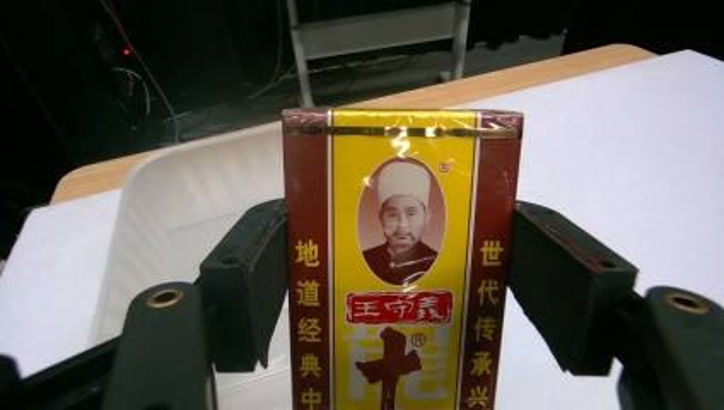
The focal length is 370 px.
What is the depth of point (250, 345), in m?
0.070
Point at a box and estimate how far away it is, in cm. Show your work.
Location: (400, 176)
Edge pixels: (289, 257), (507, 257)
Apparent span = 507 − 289 = 218 px
Physical span ≈ 5.4 cm
Distance = focal length × physical span ÷ apparent span = 370 × 5.4 ÷ 218 = 9.2 cm
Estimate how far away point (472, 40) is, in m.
1.998
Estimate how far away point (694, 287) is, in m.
0.242
